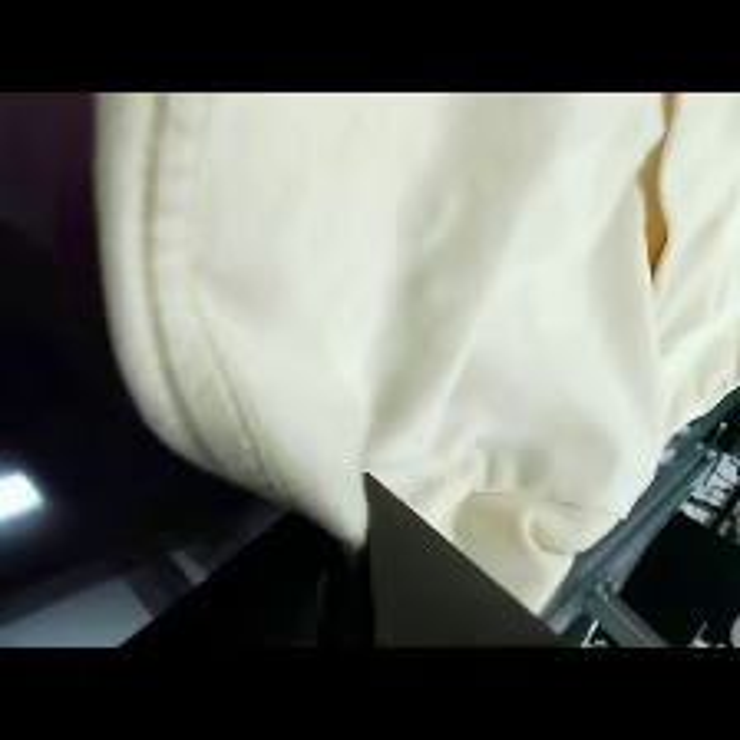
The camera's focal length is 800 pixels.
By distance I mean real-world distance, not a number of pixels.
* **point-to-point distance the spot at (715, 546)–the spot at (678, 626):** 3 inches.
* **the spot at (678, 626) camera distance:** 27 inches.
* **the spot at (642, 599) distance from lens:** 27 inches.
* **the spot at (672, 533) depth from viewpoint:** 27 inches.
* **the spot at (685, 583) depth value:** 27 inches.
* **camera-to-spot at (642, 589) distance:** 27 inches.
